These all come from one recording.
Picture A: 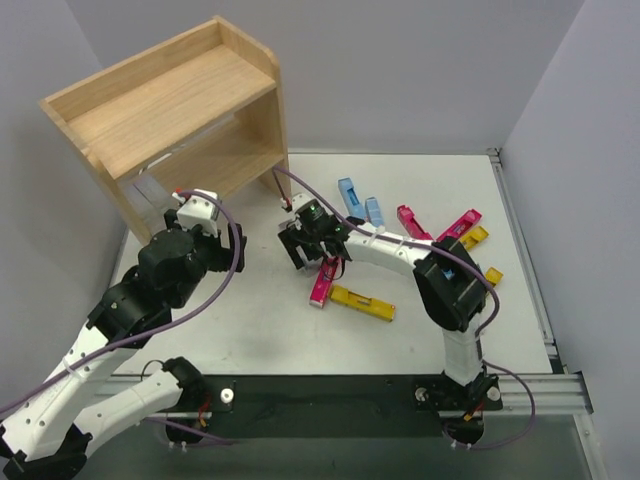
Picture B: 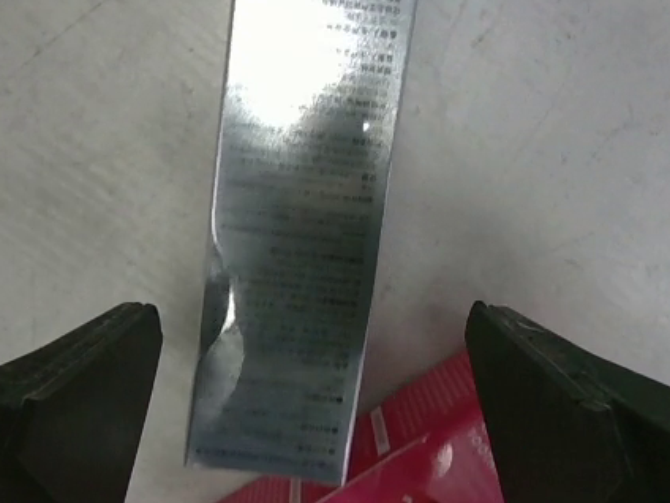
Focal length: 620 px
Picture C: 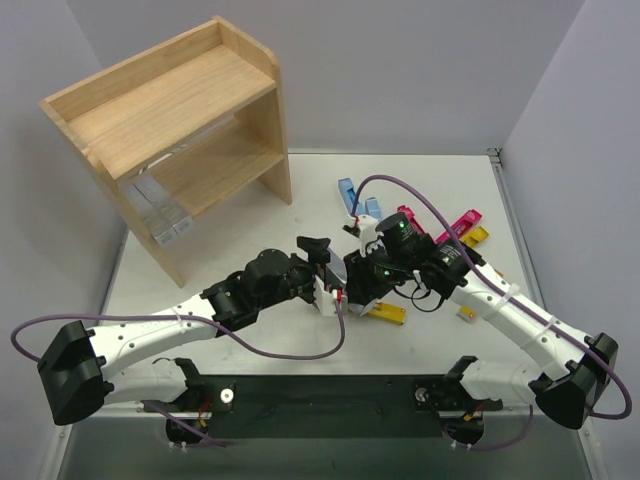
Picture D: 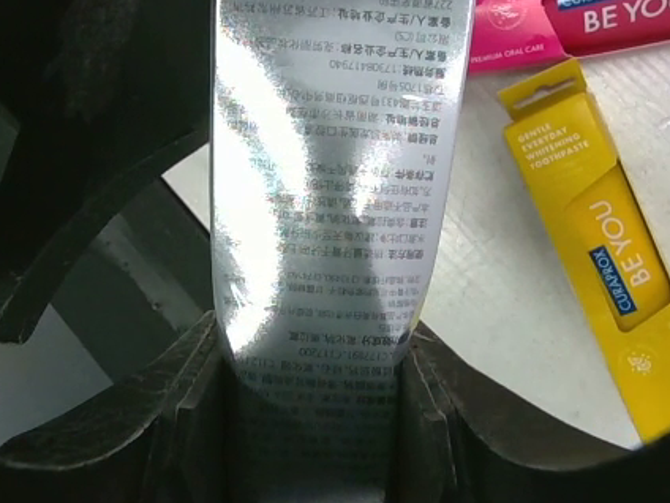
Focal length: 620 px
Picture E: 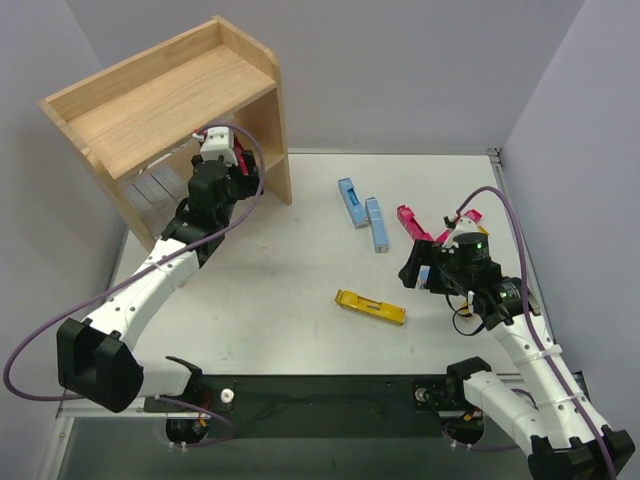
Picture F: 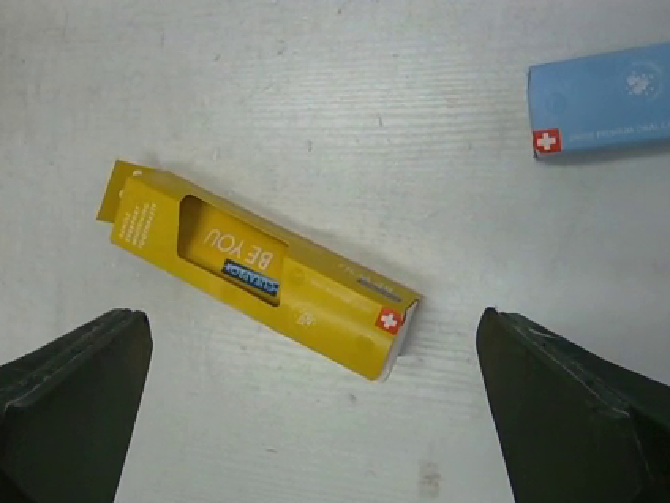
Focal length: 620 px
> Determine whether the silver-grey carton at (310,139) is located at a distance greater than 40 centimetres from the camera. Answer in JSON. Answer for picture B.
{"result": false}
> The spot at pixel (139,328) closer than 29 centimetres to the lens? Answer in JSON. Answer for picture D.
{"result": false}
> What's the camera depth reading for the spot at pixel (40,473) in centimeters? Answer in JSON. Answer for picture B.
{"result_cm": 9.0}
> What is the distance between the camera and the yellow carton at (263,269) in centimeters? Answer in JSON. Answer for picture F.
{"result_cm": 30.5}
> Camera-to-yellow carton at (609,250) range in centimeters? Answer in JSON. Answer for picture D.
{"result_cm": 27.6}
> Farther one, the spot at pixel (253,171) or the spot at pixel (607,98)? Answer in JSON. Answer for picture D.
{"result": "spot at pixel (607,98)"}
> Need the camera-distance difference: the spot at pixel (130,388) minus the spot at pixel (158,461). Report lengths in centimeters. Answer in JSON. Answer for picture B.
{"result_cm": -7.3}
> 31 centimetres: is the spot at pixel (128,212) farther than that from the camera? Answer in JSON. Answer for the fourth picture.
{"result": true}
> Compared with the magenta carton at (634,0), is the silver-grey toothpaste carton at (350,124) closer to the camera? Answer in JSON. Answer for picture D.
{"result": true}
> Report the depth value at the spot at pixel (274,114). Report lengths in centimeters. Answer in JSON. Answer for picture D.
{"result_cm": 10.3}
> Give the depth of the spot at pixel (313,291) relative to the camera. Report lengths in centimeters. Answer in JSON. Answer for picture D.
{"result_cm": 11.1}
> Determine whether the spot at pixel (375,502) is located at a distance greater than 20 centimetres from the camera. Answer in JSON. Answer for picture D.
{"result": false}
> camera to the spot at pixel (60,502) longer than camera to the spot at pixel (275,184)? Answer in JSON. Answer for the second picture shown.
{"result": false}
